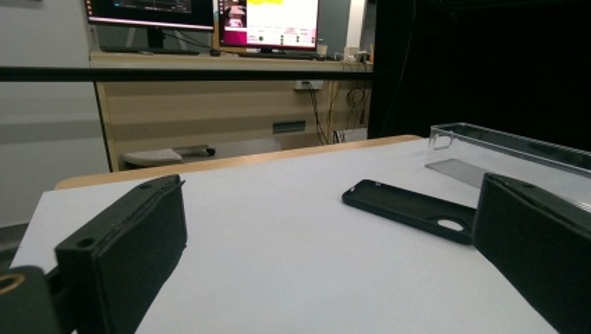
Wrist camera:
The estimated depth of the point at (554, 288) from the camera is 6.7 centimeters.
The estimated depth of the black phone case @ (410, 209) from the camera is 38.6 centimeters.
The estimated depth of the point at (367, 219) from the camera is 36.3 centimeters.
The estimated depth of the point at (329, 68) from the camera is 167.1 centimeters.
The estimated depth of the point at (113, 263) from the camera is 6.0 centimeters.
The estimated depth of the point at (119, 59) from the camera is 120.9 centimeters.
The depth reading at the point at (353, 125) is 197.6 centimeters.
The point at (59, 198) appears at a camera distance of 37.0 centimeters.
